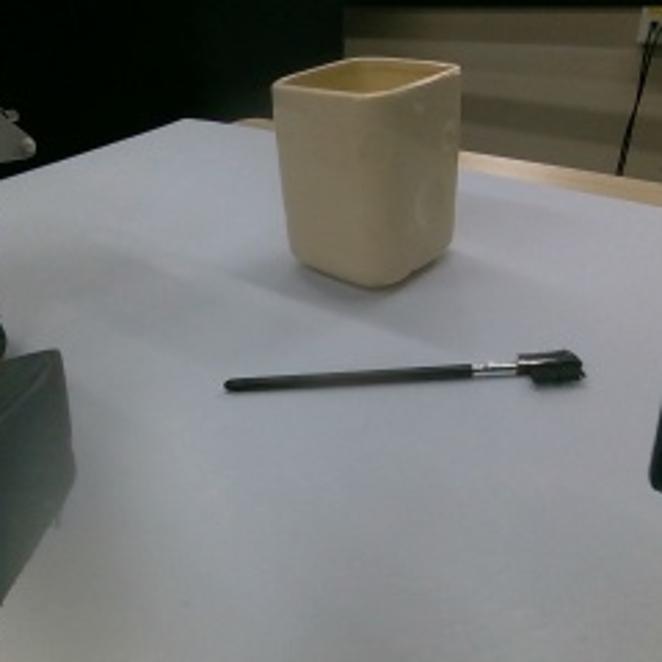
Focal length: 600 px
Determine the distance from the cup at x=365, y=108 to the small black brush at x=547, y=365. About 14.5 cm apart.
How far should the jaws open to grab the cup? About 9.8 cm across.
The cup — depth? Depth: 28.1 cm.
